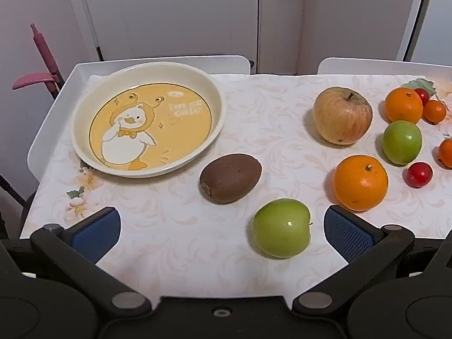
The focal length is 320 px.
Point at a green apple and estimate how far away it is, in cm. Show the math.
Pixel: (281, 221)
Endpoints: (252, 228), (309, 228)
Size in pixels = 309 - 252 = 57 px
True size ≈ 5.1 cm
Depth = focal length · true size / size in pixels = 320 · 5.1 / 57 = 28.6 cm
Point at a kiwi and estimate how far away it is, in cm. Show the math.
Pixel: (232, 176)
Endpoints: (202, 193), (258, 161)
Size in pixels = √((258 - 202)² + (193 - 161)²) = 64 px
True size ≈ 6.9 cm
Depth = focal length · true size / size in pixels = 320 · 6.9 / 64 = 34.5 cm
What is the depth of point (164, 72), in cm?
46.1
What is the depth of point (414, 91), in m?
0.393
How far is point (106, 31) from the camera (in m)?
1.370
